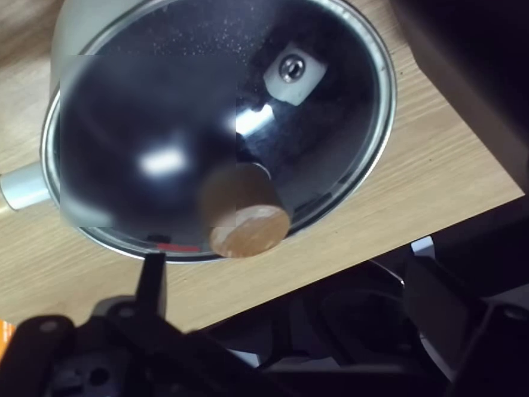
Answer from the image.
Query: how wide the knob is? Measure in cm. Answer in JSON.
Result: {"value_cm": 3.3}
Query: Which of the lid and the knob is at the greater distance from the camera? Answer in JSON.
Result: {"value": "lid"}
